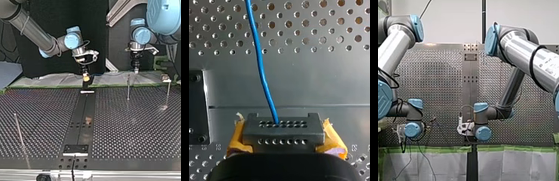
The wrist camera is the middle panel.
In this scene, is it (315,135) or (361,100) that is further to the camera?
(361,100)

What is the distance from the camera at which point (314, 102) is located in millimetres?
285

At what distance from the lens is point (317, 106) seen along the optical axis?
286 mm

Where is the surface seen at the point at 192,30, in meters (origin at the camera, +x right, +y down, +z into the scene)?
(-0.108, -0.074, 0.284)

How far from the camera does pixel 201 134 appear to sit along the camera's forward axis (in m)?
0.302

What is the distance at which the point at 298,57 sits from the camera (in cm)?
27.7

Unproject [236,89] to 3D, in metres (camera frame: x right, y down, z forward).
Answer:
(-0.055, -0.001, 0.291)

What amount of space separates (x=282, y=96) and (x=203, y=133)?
0.387 feet

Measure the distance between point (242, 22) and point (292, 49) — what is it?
0.222ft

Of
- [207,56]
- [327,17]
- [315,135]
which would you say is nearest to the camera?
[315,135]

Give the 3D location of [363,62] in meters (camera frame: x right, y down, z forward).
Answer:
(0.100, -0.033, 0.271)

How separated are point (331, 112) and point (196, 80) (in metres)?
0.174

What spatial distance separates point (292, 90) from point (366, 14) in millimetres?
122

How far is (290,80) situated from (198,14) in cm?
13.6

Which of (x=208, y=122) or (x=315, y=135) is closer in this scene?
(x=315, y=135)

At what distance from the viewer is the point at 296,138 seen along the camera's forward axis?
112mm

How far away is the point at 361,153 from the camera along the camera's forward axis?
292mm

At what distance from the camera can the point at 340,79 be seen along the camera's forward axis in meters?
0.277

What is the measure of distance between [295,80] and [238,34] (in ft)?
0.293

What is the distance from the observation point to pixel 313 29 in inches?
10.60

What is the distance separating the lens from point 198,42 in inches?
11.17

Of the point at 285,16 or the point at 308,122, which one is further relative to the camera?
the point at 285,16

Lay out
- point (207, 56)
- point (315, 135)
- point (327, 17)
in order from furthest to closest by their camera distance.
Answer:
point (207, 56)
point (327, 17)
point (315, 135)
